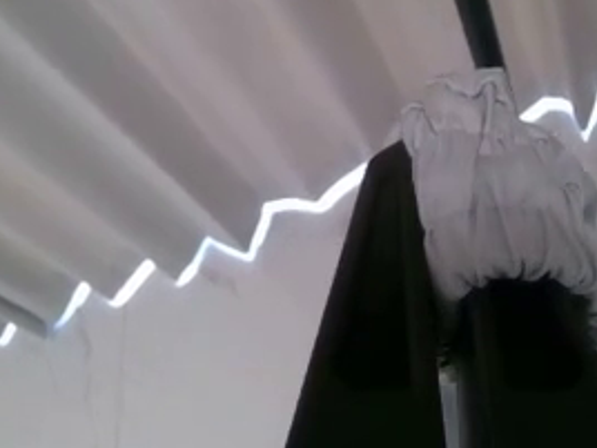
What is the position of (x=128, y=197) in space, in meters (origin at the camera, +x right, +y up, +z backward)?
(-0.354, 0.059, -1.563)

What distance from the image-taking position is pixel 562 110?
1.48 meters

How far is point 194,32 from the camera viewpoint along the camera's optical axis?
126.5cm

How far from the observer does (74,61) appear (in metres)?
1.25

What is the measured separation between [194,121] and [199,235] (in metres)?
0.35

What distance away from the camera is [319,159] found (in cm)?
161.1

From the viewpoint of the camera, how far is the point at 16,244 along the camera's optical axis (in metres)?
1.63

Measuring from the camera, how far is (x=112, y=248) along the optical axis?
1.72 meters

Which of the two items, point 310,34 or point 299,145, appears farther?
point 299,145

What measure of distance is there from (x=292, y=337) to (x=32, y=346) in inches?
27.52

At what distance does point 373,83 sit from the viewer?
4.651 ft

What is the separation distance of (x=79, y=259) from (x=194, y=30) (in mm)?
694

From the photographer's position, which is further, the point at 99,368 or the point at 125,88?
the point at 99,368

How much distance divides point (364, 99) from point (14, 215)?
76.4 centimetres

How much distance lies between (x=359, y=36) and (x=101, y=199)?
0.63 meters

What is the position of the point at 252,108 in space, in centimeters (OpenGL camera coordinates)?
(-8.7, 23.3, -144.5)

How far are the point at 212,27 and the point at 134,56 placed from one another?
0.515 ft

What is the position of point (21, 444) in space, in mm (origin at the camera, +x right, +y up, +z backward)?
(-608, -486, -1685)

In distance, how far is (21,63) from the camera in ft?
4.12

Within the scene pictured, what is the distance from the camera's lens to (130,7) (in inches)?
47.99
